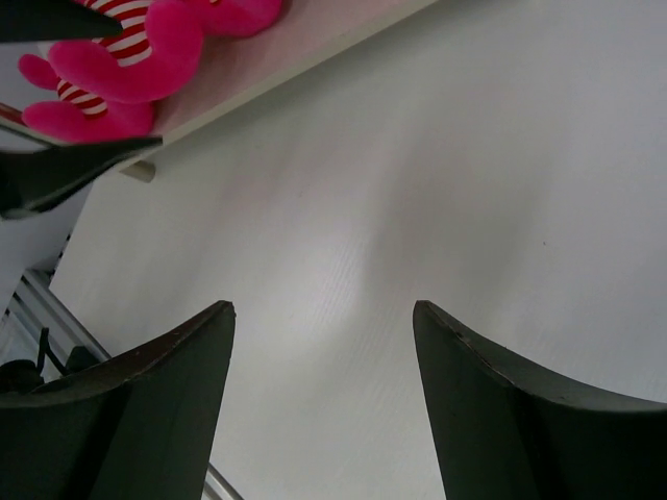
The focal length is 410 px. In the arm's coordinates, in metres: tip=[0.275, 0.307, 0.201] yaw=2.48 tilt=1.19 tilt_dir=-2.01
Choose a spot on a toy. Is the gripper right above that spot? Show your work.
Toy: pixel (142, 65)
Where the gripper would land: (445, 336)
Gap right in the image ~ -0.187 m
Gap up in the image ~ 0.206 m
Image right, in the arm's axes = (cos(yaw), sin(yaw)) = (cos(2.48), sin(2.48)) = (-0.789, 0.614)
Image up, in the arm's axes = (-sin(yaw), cos(yaw)) = (-0.614, -0.789)
Move = gap right * image right + gap up * image up = -0.187 * (-0.789, 0.614) + 0.206 * (-0.614, -0.789) = (0.021, -0.277) m
Goal = tip + move = (0.275, 0.307) + (0.021, -0.277) = (0.296, 0.030) m
Distance to move = sqrt(0.021**2 + (-0.277)**2) = 0.278 m
Lined up (within 0.02 m)? 0.278 >= 0.02, so no
